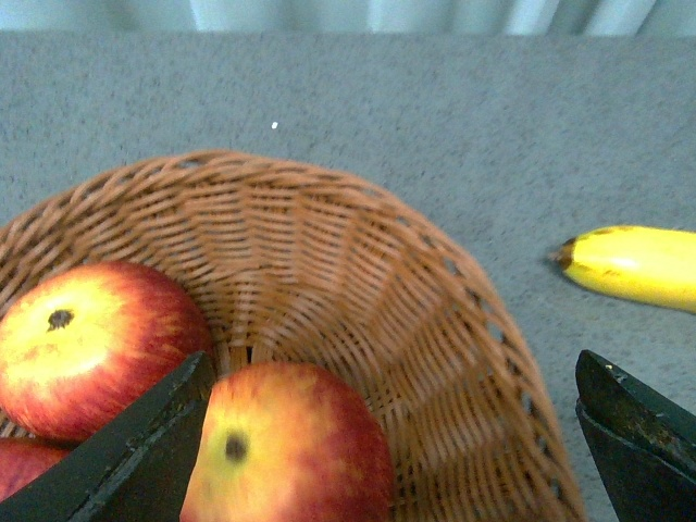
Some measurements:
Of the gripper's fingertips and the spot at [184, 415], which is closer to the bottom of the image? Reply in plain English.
The spot at [184, 415] is nearer the bottom of the image than the gripper's fingertips.
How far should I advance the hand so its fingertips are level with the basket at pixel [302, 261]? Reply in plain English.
Estimated 11.2 cm.
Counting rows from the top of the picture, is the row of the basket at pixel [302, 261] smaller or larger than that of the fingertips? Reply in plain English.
The row number is smaller for the basket at pixel [302, 261].
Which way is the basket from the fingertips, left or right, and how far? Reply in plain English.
Just about 3.1 cm to the left.
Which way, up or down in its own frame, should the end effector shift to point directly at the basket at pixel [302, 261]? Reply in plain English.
It's down.
